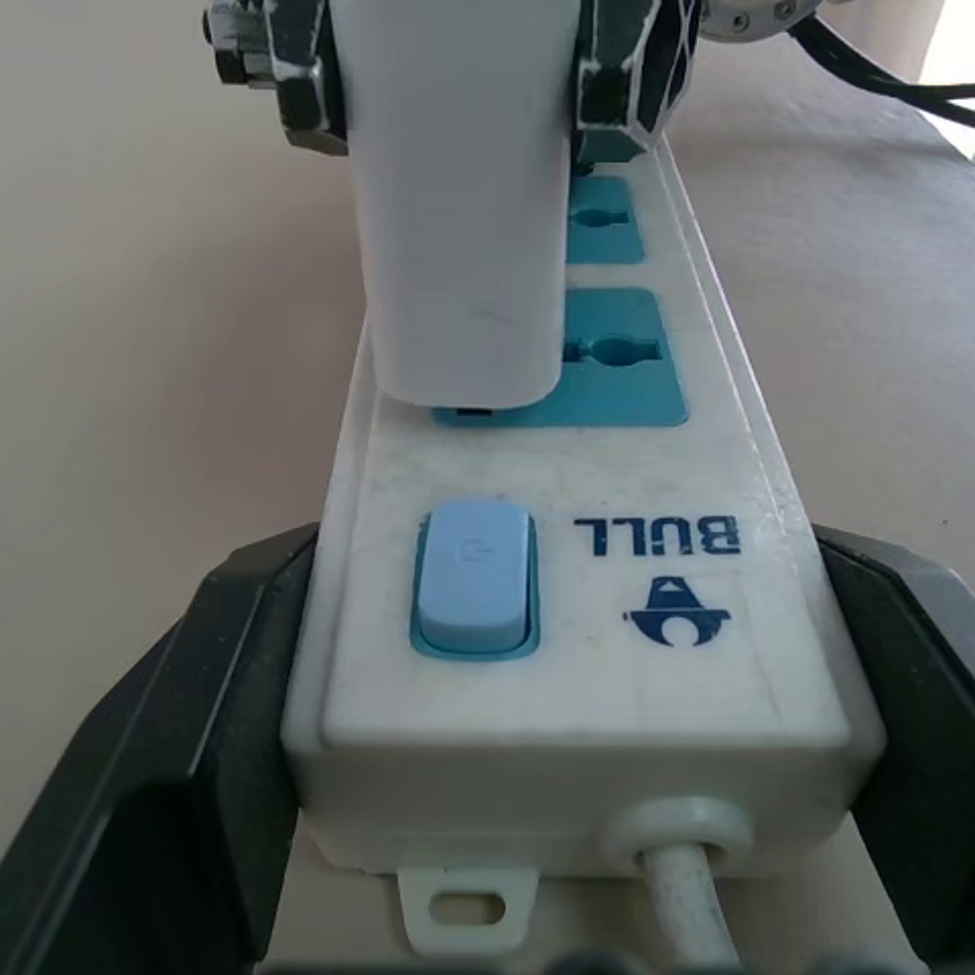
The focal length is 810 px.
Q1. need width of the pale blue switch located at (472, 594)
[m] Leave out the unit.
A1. 0.011

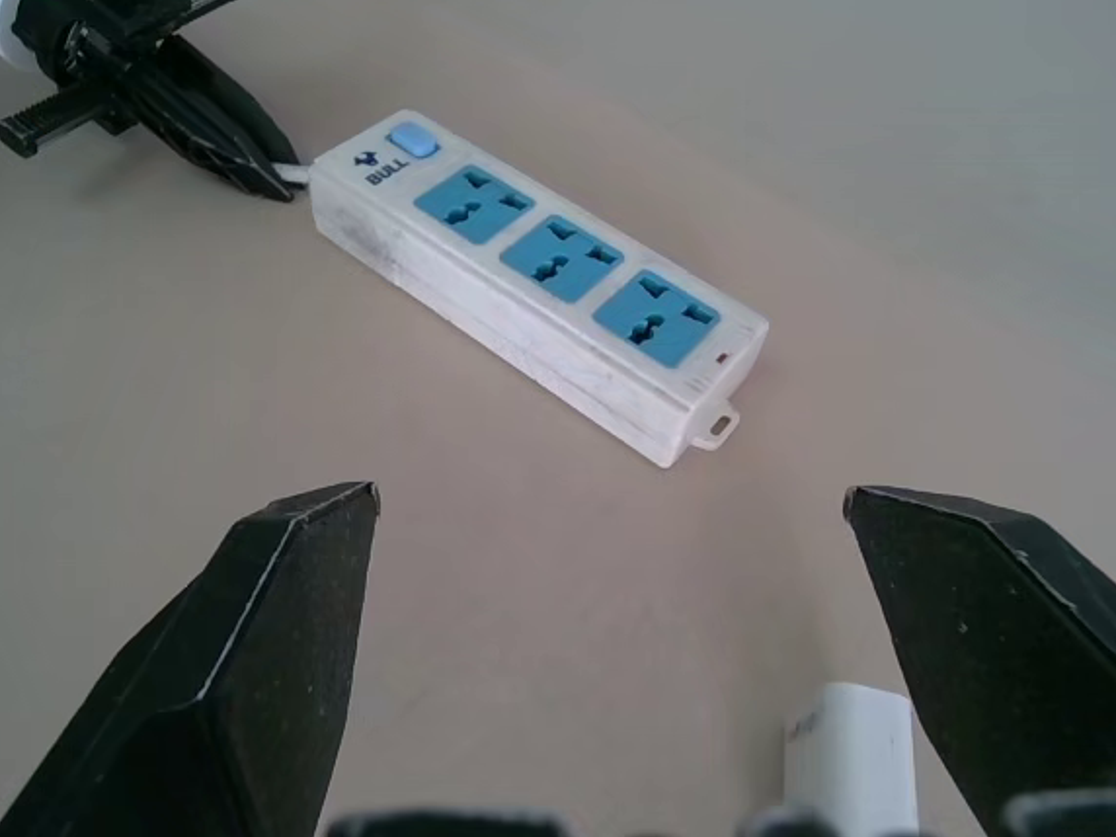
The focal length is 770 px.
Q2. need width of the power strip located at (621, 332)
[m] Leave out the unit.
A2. 0.063

